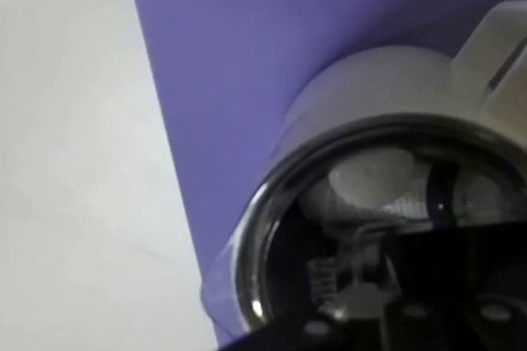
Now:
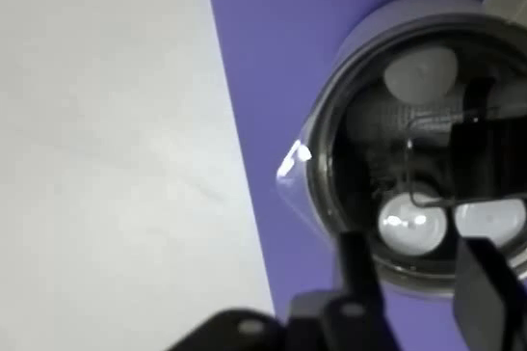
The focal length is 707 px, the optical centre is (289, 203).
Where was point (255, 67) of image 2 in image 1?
[199, 121]
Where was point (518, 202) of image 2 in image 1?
hidden
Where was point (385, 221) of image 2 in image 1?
hidden
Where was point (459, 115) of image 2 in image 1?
[418, 217]
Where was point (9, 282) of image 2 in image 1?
out of view
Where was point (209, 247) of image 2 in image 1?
[154, 312]
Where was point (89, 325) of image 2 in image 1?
out of view
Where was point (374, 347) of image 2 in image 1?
on the gripper
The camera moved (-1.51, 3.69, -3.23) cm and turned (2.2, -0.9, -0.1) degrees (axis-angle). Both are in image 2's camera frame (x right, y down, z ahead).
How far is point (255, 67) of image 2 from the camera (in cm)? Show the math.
Same point in image 1: (199, 121)
Lens distortion: small
Corrected for the turn = (199, 121) rotated by (-2.2, 0.9, 0.1) degrees = (211, 148)
Disparity in y = 148 - 67 = 81 px
Pixels from centre = 148 - 203 = -55 px
Depth = (focal length * move down - pixels from centre * move ahead) / disparity = (707 * 3.69 - (-55) * (-3.23)) / 81 = (2608.83 - 177.65) / 81 = 2431.18 / 81 = 30.0 cm
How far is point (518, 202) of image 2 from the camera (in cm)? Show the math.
Same point in image 1: hidden, so can't triangulate
Depth by eye ~ 21.3 cm
